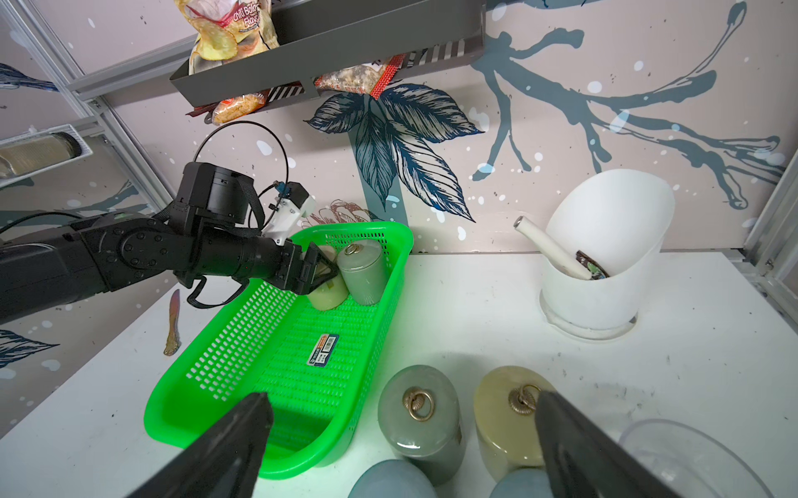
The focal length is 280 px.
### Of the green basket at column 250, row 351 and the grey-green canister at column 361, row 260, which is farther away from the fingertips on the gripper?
The green basket

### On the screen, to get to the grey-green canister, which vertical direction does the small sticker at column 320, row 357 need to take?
Up

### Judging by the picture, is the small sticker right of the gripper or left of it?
Left

